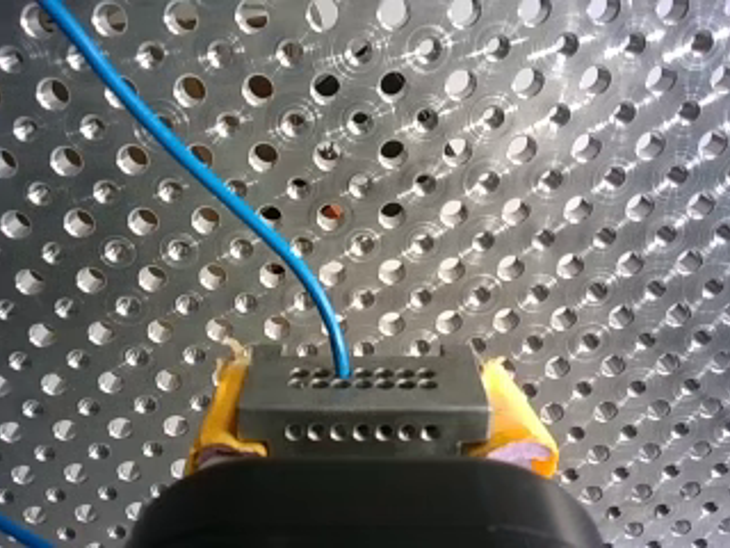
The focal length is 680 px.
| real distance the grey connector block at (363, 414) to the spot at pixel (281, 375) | 2cm |
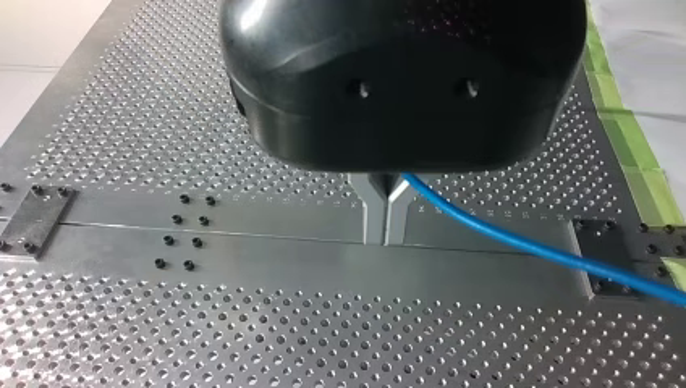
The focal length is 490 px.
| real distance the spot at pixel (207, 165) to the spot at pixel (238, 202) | 8cm |
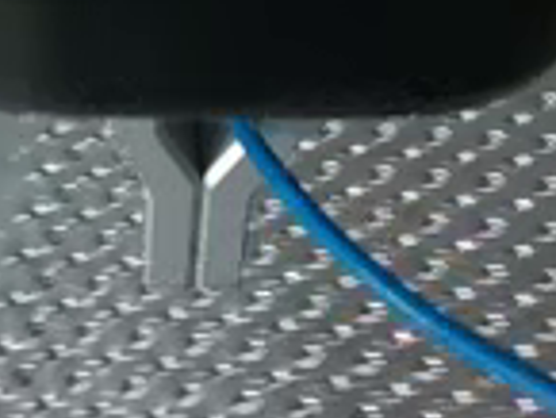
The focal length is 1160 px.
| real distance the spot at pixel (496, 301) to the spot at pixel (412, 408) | 5cm |
